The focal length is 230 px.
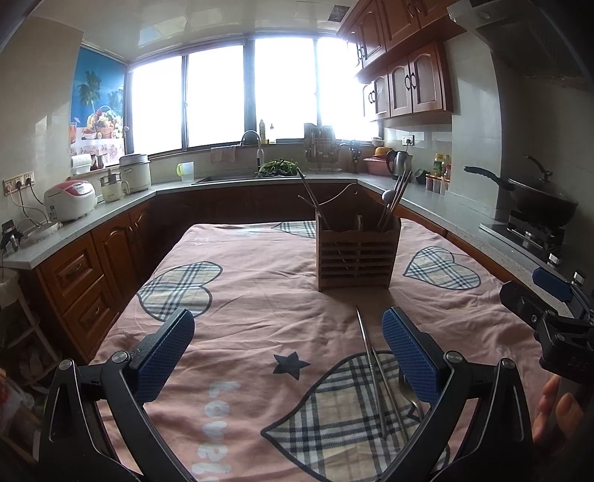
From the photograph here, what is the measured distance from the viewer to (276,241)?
63.8 centimetres

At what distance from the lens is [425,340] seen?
0.241 ft

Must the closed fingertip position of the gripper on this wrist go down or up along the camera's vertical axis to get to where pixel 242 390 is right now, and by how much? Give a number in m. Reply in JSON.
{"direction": "down", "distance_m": 0.136}

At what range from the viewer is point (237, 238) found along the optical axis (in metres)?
0.659

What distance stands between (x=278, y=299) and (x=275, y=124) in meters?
2.046

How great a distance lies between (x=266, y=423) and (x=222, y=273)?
1.115 ft

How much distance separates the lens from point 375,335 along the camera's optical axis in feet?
0.975

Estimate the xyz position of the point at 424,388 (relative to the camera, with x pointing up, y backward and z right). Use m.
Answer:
(-0.052, -0.058, 0.050)

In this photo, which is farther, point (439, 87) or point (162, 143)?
point (162, 143)

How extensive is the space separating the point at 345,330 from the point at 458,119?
1.145 metres

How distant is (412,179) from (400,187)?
54.40 inches

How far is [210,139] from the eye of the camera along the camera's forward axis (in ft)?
6.689

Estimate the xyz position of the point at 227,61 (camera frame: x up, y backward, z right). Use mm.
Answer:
(1837, -1723, -587)

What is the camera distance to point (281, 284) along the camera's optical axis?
437 millimetres

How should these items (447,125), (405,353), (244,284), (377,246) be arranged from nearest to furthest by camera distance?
(405,353), (377,246), (244,284), (447,125)

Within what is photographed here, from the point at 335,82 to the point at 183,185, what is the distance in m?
1.763

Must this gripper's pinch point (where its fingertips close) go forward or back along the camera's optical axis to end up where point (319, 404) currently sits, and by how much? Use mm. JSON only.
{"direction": "forward", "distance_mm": 76}

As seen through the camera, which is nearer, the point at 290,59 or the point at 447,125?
the point at 447,125

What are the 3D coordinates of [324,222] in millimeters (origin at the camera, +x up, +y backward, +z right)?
(37, -402, 68)

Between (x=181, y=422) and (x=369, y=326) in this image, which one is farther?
(x=369, y=326)

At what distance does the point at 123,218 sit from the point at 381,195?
1457 mm

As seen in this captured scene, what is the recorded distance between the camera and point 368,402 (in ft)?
0.658

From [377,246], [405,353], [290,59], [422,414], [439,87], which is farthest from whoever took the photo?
[290,59]

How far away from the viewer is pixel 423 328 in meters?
0.292

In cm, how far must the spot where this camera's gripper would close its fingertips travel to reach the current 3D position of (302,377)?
17.0

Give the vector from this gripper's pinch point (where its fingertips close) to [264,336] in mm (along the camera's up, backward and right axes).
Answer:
(-97, -176, -30)

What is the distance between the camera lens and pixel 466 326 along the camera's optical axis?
0.268 m
